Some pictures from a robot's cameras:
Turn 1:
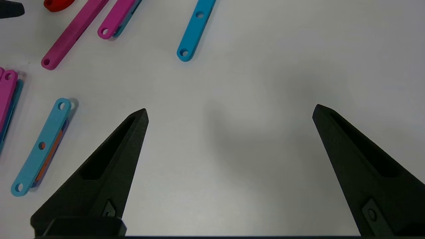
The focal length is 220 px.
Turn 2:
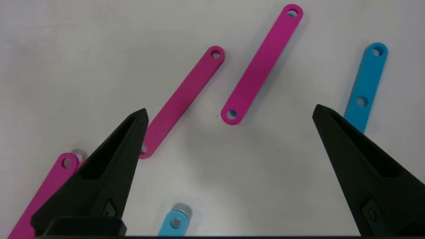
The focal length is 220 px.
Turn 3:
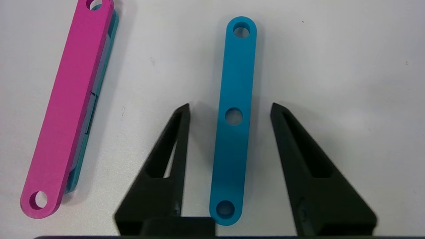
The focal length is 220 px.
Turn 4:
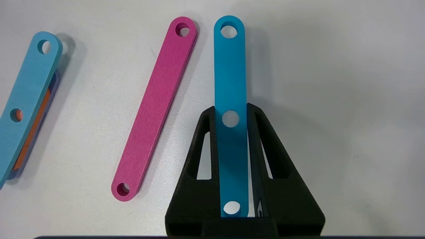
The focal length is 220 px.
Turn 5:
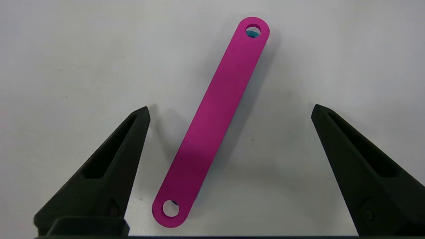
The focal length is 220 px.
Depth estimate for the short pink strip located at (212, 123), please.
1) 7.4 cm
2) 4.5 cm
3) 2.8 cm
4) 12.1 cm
4)

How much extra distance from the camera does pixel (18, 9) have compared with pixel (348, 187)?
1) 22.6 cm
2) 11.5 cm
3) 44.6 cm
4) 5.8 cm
4)

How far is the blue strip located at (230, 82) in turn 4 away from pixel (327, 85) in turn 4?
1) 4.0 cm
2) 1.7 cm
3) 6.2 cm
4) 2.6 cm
3)

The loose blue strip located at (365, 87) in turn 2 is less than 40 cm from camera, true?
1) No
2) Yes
2)

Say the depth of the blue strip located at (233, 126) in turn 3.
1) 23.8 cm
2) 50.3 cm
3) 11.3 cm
3)

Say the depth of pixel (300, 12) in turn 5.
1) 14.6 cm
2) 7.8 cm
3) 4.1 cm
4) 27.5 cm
1)

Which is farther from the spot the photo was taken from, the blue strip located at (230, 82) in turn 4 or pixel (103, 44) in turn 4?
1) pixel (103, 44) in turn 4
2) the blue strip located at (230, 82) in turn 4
1)

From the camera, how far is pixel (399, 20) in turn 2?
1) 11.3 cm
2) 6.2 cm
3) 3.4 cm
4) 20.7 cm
4)

